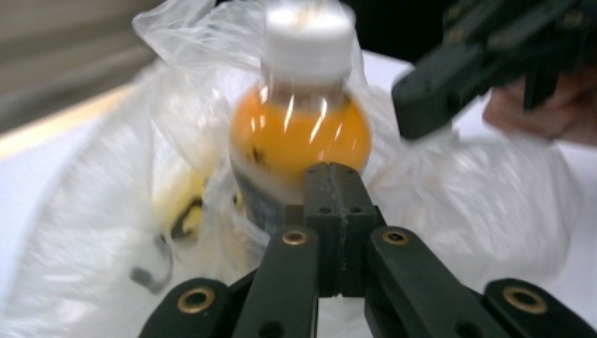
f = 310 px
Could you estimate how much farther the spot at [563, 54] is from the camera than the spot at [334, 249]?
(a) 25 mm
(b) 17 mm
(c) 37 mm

(c)

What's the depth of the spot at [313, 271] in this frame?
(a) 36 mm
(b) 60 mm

(b)

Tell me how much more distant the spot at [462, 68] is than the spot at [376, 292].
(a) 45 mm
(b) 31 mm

(a)

